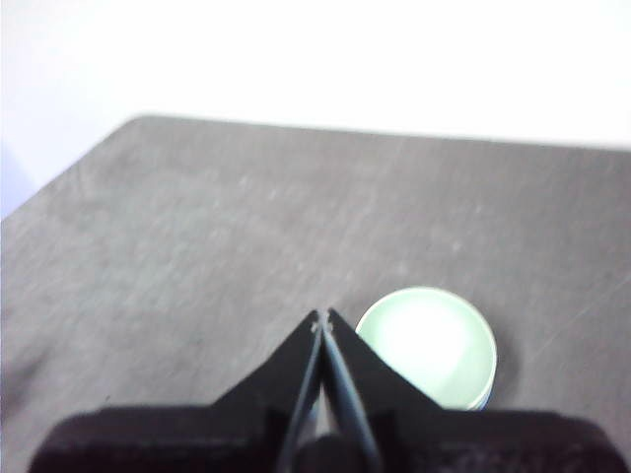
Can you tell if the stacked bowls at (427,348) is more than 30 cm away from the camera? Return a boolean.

True

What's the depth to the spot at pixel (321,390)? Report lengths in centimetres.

13.6 cm.

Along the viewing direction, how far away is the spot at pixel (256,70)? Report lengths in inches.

33.2 in.

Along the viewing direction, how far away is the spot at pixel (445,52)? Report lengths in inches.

27.4 in.

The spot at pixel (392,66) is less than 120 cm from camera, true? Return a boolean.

True

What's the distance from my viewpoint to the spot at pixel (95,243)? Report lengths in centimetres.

74.7 cm.

